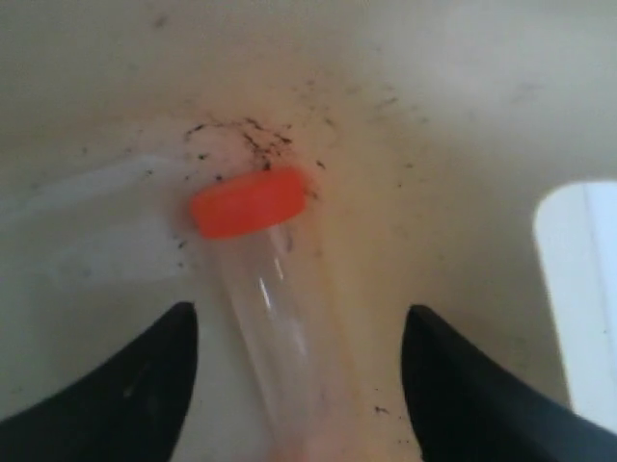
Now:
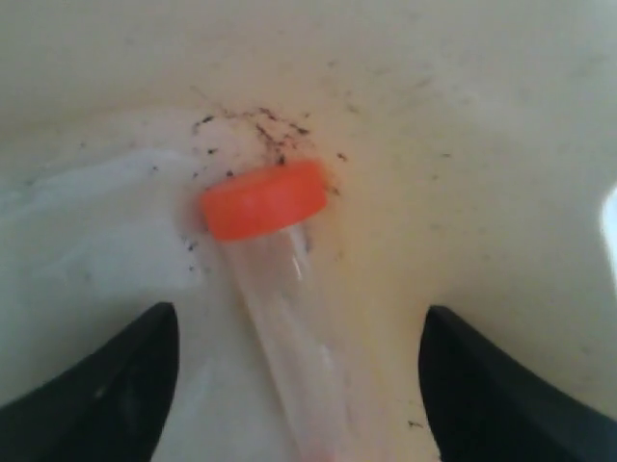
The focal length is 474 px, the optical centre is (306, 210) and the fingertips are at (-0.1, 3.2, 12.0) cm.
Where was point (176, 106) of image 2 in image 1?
[170, 117]
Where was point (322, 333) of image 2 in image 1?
[299, 328]
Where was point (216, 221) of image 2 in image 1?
[204, 222]
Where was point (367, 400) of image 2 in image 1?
[340, 389]
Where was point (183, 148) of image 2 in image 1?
[176, 154]
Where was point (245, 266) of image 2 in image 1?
[230, 263]
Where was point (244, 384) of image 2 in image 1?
[227, 373]
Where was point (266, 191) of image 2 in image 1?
[251, 194]
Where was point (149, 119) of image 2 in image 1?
[145, 128]
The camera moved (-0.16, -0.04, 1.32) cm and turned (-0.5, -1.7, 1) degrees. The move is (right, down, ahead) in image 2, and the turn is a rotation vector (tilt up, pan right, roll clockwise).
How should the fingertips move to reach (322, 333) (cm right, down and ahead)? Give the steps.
Match in image 1: (299, 328)
Lens distortion: small
With the camera's turn undone = (299, 328) rotated by (0.5, 1.7, -1) degrees = (315, 324)
Parallax in y = 324 - 333 = -9 px, too small to triangulate
Depth ≈ 15.2 cm
Right of the camera = (x - centre x) × depth / focal length = (322 - 306) × 15.2 / 474 = 0.5 cm
Down from the camera = (y - centre y) × depth / focal length = (333 - 210) × 15.2 / 474 = 3.9 cm
Offset = (right, down, depth) - fingertips = (0.5, 3.9, 15.2) - (-0.1, 3.2, 12.0) = (0.6, 0.7, 3.2) cm
Would closing now pinch that exact spot? no
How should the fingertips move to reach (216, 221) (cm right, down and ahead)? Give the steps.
Match in image 1: (204, 222)
Lens distortion: small
With the camera's turn undone = (204, 222) rotated by (0.5, 1.7, -1) degrees = (219, 219)
Parallax in x = 219 - 216 = 3 px, too small to triangulate
Depth ≈ 12.3 cm
Right of the camera = (x - centre x) × depth / focal length = (216 - 306) × 12.3 / 474 = -2.3 cm
Down from the camera = (y - centre y) × depth / focal length = (221 - 210) × 12.3 / 474 = 0.3 cm
Offset = (right, down, depth) - fingertips = (-2.3, 0.3, 12.3) - (-0.1, 3.2, 12.0) = (-2.2, -2.9, 0.3) cm
Would closing now pinch that exact spot? no
